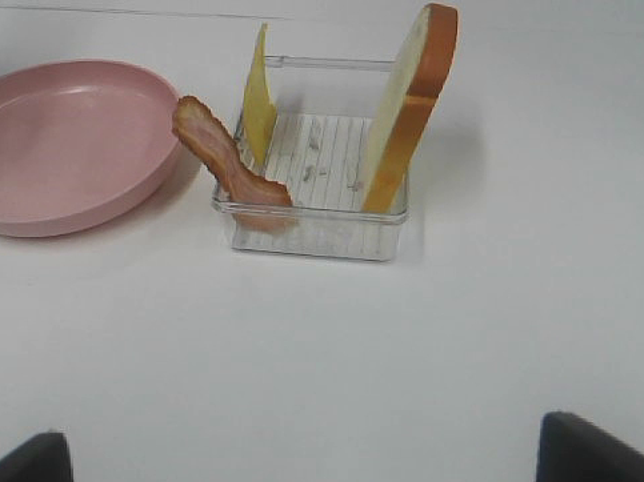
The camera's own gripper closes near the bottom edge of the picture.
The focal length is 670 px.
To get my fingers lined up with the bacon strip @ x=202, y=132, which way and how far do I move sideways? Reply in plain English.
The side-to-side move that centers the gripper on the bacon strip @ x=202, y=132 is 5.4 cm left.

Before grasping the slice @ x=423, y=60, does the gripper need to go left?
No.

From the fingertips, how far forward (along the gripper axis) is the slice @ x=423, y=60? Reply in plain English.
The along-axis distance from the fingertips to the slice @ x=423, y=60 works out to 32.4 cm.

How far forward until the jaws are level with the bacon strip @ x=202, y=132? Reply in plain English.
The bacon strip @ x=202, y=132 lies ahead of the gripper tips, along the gripper axis, by 34.9 cm.

